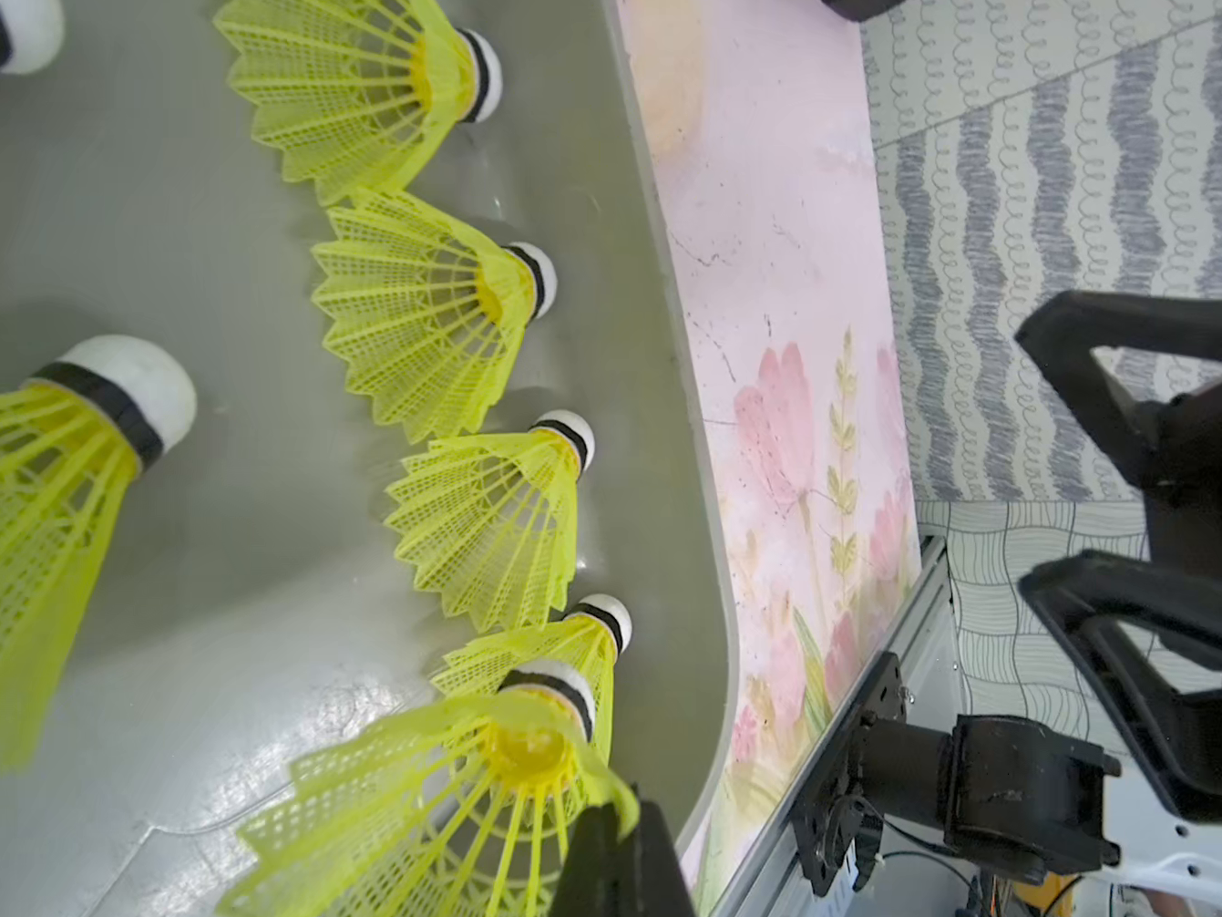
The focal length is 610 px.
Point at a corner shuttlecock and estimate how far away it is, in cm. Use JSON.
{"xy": [359, 74], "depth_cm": 18.3}
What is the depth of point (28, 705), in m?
0.103
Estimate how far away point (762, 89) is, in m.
0.392
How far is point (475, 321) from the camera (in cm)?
21.5
